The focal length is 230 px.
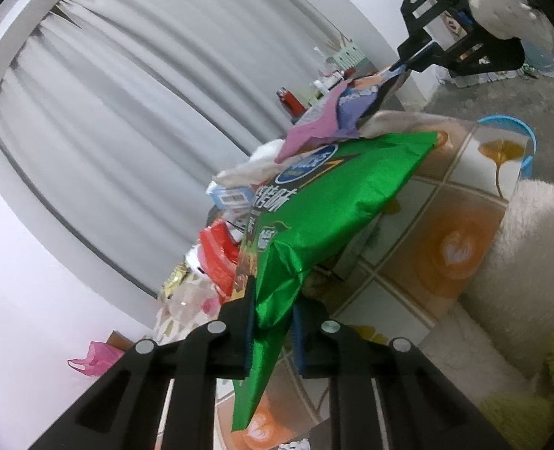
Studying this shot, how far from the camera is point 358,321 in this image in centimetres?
15.7

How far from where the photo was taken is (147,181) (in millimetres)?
1031

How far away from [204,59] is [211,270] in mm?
1168

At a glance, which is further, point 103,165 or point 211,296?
point 103,165

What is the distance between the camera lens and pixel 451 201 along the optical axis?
15.3 centimetres

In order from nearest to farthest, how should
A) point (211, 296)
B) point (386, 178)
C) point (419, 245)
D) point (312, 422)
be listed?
point (386, 178) → point (312, 422) → point (419, 245) → point (211, 296)

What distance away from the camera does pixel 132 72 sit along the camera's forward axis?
81.2cm

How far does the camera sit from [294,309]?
0.299ft

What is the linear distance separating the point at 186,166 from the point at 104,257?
69.4 centimetres

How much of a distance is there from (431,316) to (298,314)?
3.94 inches

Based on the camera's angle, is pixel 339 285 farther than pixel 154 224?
No

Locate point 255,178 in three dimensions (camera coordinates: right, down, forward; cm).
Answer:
(-2.4, -5.3, 26.2)

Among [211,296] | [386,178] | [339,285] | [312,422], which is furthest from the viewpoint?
[211,296]

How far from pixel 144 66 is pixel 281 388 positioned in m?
1.335

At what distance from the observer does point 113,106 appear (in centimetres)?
85.2

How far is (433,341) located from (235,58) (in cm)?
138.4

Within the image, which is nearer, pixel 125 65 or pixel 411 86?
pixel 125 65

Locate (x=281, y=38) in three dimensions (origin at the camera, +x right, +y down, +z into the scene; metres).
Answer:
(0.039, -1.134, 1.079)

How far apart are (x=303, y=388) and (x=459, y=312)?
12.6cm

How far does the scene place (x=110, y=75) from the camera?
0.774 meters

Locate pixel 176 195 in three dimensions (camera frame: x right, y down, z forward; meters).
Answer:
(-0.505, -0.150, 1.094)

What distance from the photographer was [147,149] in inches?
38.67

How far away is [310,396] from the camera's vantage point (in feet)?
0.457
